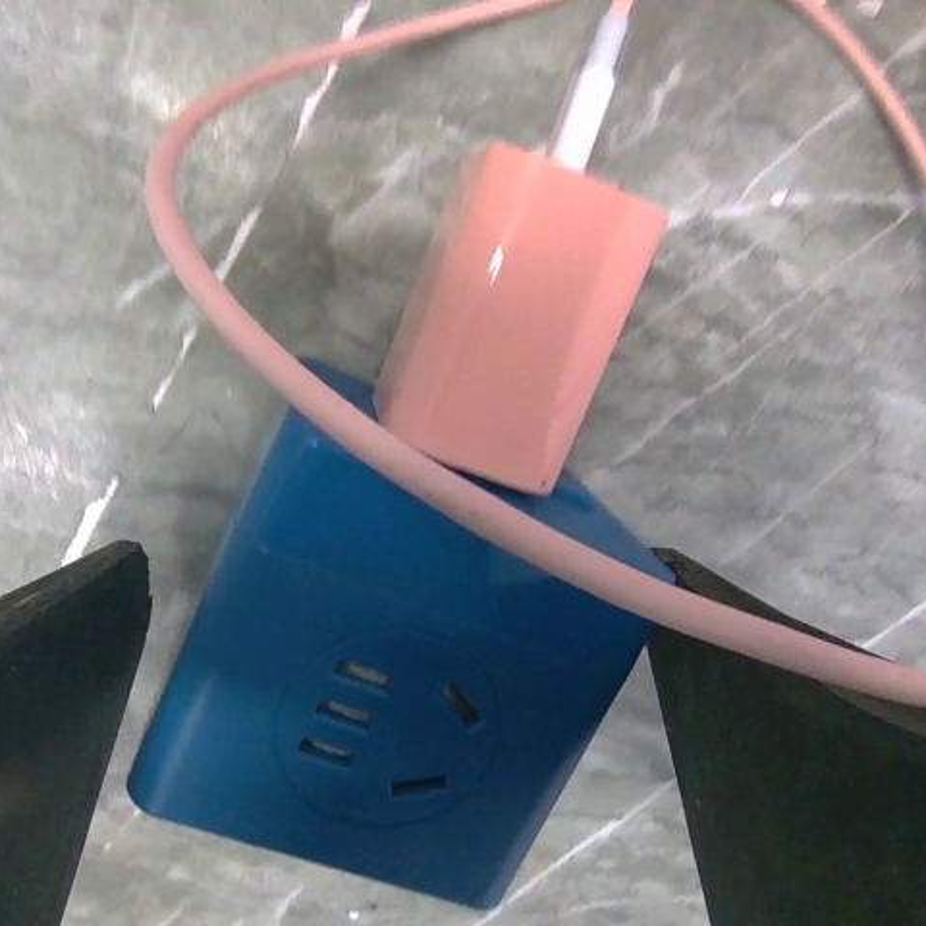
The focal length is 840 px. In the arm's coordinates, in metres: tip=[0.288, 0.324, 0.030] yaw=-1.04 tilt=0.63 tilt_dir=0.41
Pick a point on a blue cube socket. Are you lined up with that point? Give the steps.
Blue cube socket: at (402, 716)
Where the gripper would land, going straight down: (392, 564)
Offset right in the picture ≈ 0.000 m
Offset up in the picture ≈ -0.007 m
Picture right, in the arm's axes = (cos(yaw), sin(yaw)) = (cos(-1.04), sin(-1.04)) = (0.506, -0.862)
Picture up, in the arm's axes = (-sin(yaw), cos(yaw)) = (0.862, 0.506)
Move = offset right × picture right + offset up × picture up = 0.000 × (0.506, -0.862) + (-0.007) × (0.862, 0.506) = (-0.006, -0.004) m
New position = tip + move = (0.288, 0.324) + (-0.006, -0.004) = (0.282, 0.320) m
Distance to move = √((-0.006)² + (-0.004)²) = 0.007 m
Lined up (within 0.02 m)? 0.007 < 0.02, so yes
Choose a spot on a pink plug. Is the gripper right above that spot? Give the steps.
Pink plug: at (517, 319)
Where the gripper would land, going straight down: (392, 564)
Offset right in the picture ≈ 0.015 m
Offset up in the picture ≈ 0.046 m
Picture right, in the arm's axes = (cos(yaw), sin(yaw)) = (cos(-1.04), sin(-1.04)) = (0.506, -0.862)
Picture up, in the arm's axes = (-sin(yaw), cos(yaw)) = (0.862, 0.506)
Move = offset right × picture right + offset up × picture up = 0.015 × (0.506, -0.862) + 0.046 × (0.862, 0.506) = (0.047, 0.010) m
New position = tip + move = (0.288, 0.324) + (0.047, 0.010) = (0.335, 0.334) m
Distance to move = √(0.047² + 0.010²) = 0.048 m
Lined up (within 0.02 m)? 0.048 ≥ 0.02, so no
